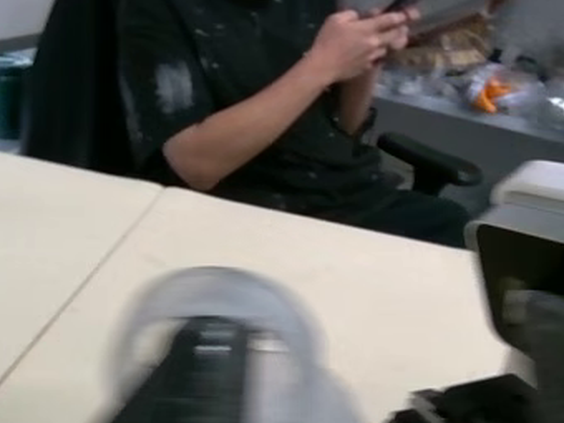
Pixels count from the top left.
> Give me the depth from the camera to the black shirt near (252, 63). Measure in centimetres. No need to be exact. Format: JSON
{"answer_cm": 102}
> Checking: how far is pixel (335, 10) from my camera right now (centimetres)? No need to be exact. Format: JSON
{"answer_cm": 114}
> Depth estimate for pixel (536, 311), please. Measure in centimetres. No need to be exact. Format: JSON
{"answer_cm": 10}
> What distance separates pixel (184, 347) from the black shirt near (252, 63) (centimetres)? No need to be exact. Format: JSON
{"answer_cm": 95}
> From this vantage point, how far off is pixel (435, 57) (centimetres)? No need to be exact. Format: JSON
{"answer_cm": 148}
